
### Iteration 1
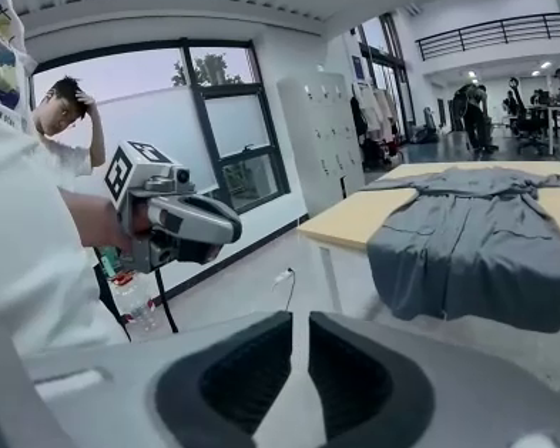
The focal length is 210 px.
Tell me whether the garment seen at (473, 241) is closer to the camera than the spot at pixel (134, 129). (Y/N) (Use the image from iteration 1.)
Y
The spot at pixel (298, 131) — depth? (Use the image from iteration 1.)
2.46 m

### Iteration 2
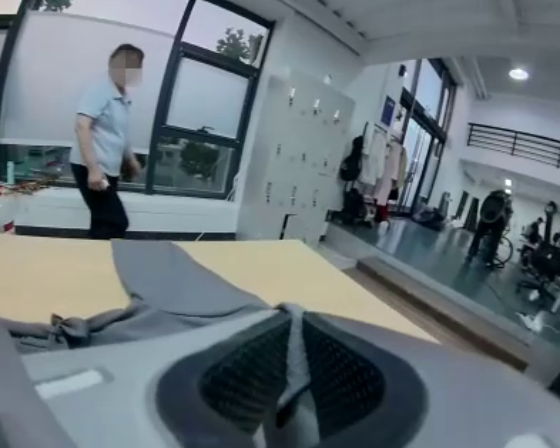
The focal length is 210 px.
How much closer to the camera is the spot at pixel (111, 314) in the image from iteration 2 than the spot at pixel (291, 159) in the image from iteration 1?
2.52 m
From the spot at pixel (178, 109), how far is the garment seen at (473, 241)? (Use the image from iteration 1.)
2.65 m
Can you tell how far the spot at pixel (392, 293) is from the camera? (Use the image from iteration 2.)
1.81 m
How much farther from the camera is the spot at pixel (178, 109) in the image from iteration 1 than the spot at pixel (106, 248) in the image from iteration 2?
1.64 m
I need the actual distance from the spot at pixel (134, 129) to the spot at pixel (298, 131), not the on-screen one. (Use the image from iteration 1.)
1.83 m
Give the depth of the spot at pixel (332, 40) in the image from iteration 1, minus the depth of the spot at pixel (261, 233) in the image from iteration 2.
0.78 m
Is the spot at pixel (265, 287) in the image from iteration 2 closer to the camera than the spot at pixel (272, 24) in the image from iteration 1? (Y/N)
Y
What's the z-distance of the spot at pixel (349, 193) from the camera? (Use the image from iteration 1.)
2.80 m
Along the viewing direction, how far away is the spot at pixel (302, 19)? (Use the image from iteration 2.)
1.83 m
